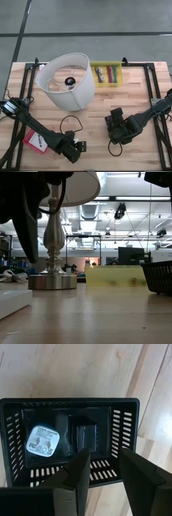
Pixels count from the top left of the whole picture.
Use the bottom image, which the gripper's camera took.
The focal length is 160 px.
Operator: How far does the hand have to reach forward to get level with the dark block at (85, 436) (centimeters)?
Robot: about 10.1 centimeters
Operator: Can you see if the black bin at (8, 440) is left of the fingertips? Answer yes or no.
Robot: yes
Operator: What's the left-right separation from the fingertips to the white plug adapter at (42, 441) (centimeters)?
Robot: left 7.0 centimeters
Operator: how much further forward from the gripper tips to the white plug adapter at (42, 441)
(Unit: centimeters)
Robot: about 6.8 centimeters
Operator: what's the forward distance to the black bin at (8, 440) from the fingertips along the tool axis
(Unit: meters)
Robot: about 0.052 meters
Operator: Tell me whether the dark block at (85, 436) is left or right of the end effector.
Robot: left
